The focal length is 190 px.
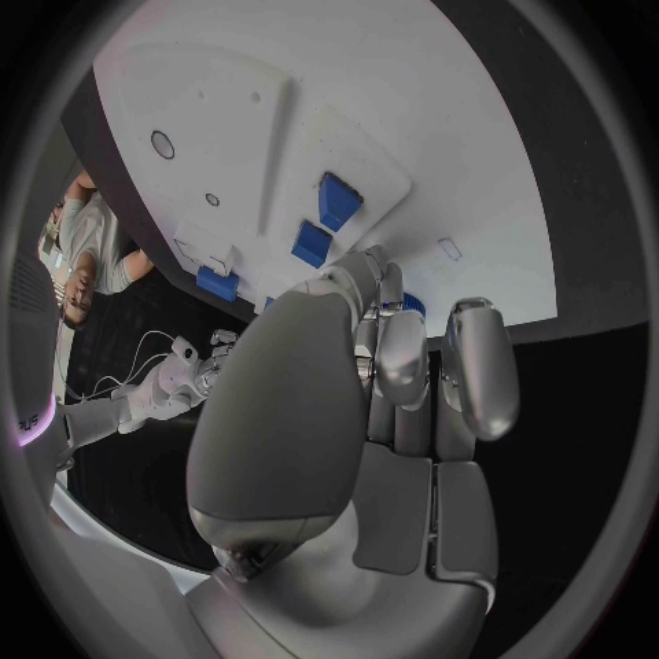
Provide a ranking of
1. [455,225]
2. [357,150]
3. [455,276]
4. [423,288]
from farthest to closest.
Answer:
[423,288]
[455,276]
[455,225]
[357,150]

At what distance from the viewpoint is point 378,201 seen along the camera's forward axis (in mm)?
85

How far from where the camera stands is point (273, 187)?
10.4cm

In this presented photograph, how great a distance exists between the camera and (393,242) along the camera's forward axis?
11.6 centimetres

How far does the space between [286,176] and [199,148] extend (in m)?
0.057

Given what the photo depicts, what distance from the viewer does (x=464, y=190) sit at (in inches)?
2.64

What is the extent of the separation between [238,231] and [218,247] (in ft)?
0.116

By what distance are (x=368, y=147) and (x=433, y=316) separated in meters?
0.152

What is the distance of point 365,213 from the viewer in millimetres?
94

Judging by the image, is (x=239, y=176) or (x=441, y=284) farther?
(x=441, y=284)

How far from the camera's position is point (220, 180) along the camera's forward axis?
94 millimetres

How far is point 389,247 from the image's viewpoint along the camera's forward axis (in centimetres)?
12.2

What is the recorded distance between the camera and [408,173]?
7.4 cm

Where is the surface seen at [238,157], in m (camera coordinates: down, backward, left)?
(-0.078, -0.078, 0.052)

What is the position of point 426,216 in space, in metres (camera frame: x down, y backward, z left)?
(-0.053, -0.089, -0.054)

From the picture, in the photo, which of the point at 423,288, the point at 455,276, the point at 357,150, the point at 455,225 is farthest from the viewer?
the point at 423,288

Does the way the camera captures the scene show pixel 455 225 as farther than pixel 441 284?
No

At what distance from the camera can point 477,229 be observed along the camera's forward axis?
3.18 inches

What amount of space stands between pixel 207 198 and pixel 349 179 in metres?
0.110

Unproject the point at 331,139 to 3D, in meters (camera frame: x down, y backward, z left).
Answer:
(-0.067, -0.064, 0.000)
